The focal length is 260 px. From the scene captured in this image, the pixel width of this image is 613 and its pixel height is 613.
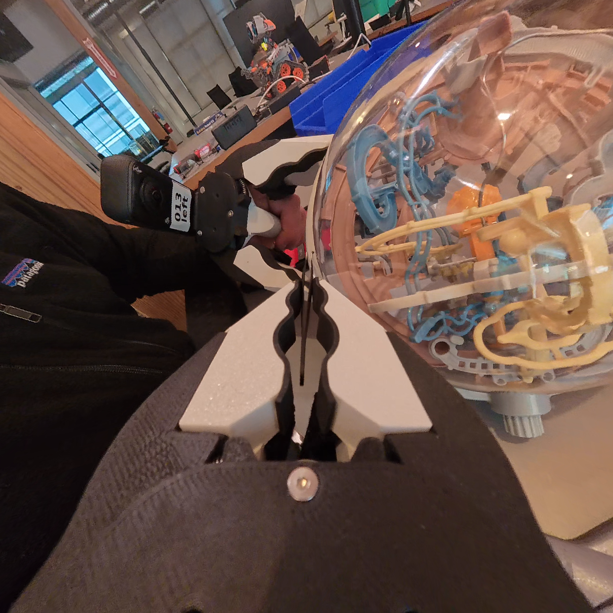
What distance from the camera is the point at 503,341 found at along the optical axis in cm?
11.1

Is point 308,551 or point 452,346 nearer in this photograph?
point 308,551

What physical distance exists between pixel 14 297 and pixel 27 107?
18.946 ft

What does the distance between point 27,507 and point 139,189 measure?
0.673 ft

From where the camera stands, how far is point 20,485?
15.1 cm

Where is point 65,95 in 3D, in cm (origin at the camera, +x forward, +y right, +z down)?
(451.0, -422.4, -370.3)

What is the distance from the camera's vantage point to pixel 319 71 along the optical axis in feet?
2.522

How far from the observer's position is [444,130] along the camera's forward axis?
10.6 centimetres

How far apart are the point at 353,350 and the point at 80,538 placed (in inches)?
2.90

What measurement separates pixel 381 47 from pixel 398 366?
924 millimetres

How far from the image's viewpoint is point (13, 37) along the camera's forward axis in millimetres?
3905

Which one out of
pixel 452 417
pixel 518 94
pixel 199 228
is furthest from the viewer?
pixel 199 228

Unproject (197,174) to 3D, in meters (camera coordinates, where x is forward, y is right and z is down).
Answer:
(0.768, -0.326, -0.395)

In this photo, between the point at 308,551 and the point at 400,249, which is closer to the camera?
the point at 308,551

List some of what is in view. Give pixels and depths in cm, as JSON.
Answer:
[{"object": "ball", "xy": [464, 199], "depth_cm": 10.1}]

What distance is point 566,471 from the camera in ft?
0.486

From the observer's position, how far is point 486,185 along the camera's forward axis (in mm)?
98

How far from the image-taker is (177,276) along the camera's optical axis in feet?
1.412
